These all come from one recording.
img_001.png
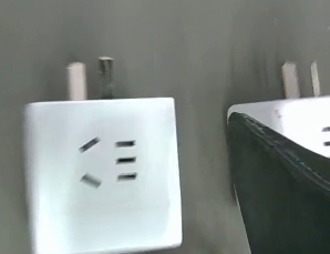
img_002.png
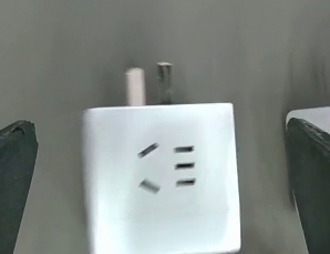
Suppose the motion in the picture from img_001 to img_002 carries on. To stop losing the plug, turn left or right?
Right.
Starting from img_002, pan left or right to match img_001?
Right.
